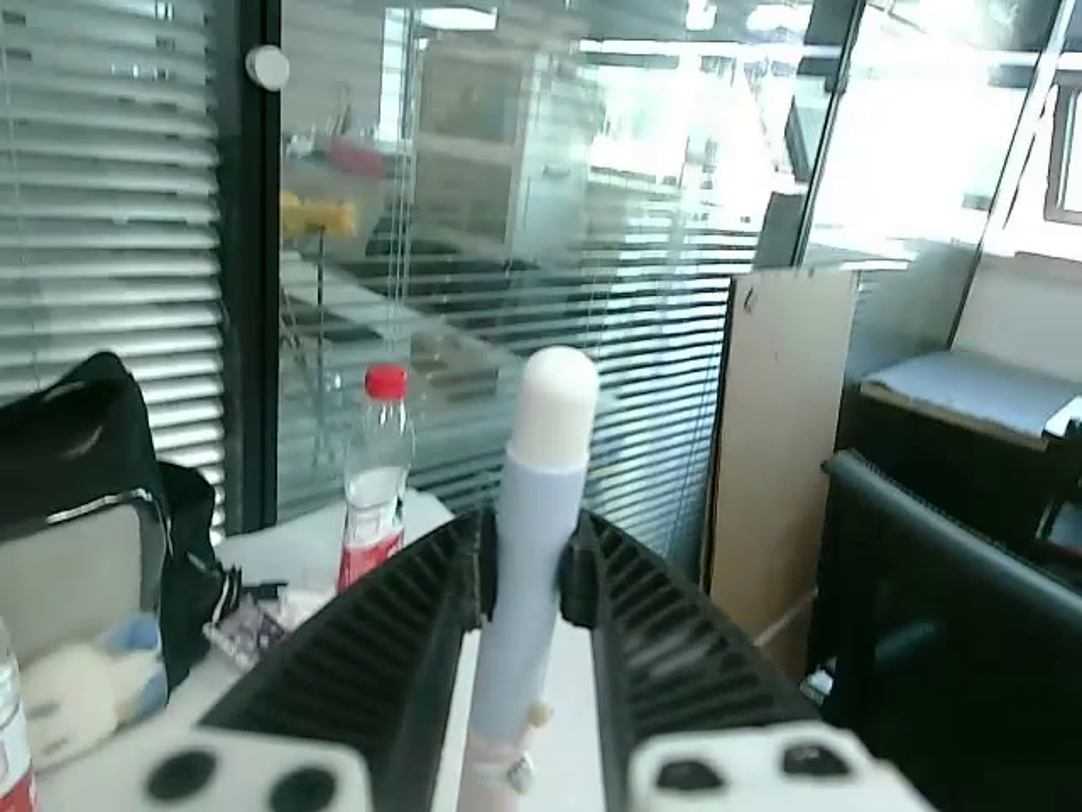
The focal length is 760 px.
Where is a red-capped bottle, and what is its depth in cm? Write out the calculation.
Pixel: (374, 472)
Edge pixels: (345, 474), (404, 480)
Span in the image = sqrt((404 - 345)^2 + (480 - 474)^2) = 59 px
True span: about 4.5 cm
Depth = focal length * true span / span in the image = 760 * 4.5 / 59 = 58.0 cm
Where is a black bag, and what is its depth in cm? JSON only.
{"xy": [103, 459], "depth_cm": 45.4}
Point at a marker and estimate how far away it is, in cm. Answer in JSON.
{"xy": [551, 408], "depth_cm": 12.6}
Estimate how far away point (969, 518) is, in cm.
146.0
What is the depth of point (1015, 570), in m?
0.50
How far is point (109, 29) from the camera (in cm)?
57.0
